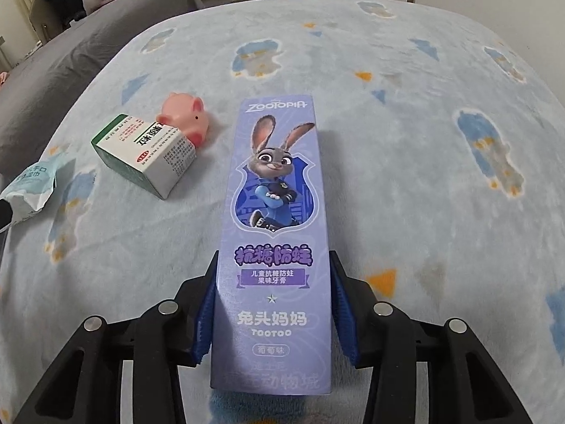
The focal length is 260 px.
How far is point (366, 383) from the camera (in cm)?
9.1
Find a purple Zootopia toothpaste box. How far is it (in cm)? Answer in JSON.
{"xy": [272, 324], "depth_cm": 8.4}
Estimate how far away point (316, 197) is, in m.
0.109
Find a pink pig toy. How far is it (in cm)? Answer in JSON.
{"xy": [183, 113], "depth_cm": 16.2}
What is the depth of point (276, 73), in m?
0.214
